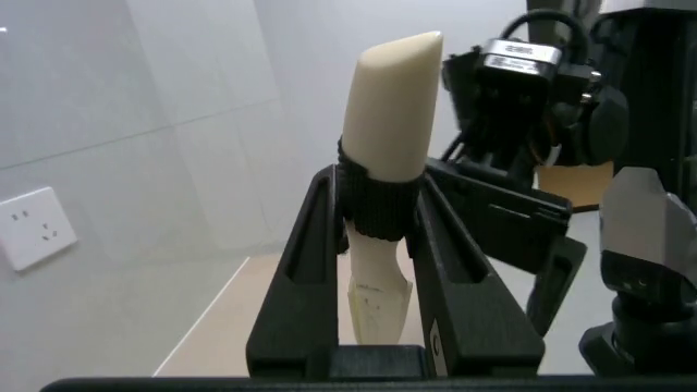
Query: What distance separates the spot at pixel 677,268 from the camera, in mm?
Result: 357 millimeters
Query: Depth estimate for the spot at pixel 681,230, please. (Unit: mm)
Result: 346 millimeters
Query: I want to know how far the spot at pixel 685,225 is from the camera. (Unit: mm)
Result: 344 millimeters
